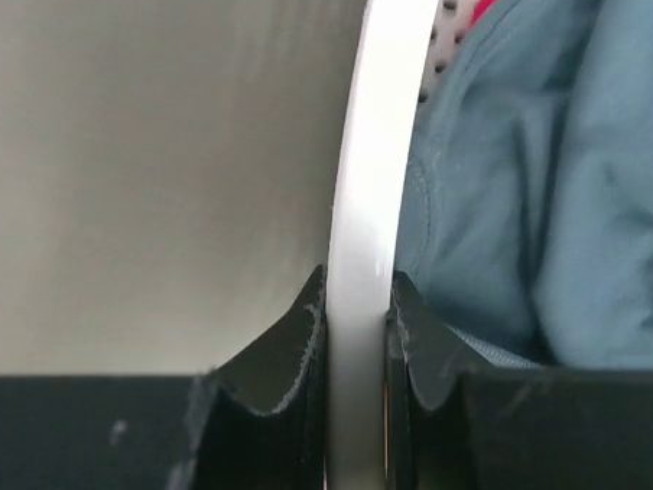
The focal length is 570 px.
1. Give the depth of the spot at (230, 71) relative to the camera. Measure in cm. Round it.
The depth is 18 centimetres.
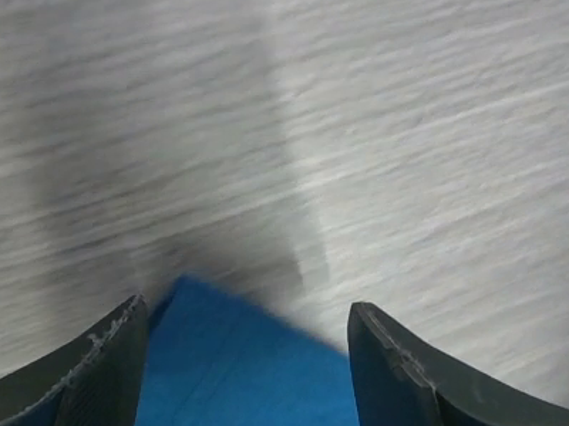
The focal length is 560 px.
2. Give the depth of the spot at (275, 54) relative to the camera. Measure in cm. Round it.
The depth is 15 centimetres.
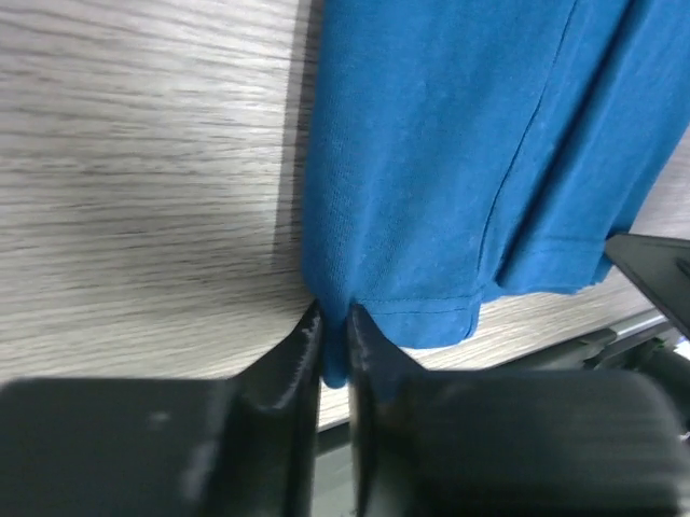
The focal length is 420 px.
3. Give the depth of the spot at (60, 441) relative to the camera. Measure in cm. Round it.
The depth is 3 centimetres.
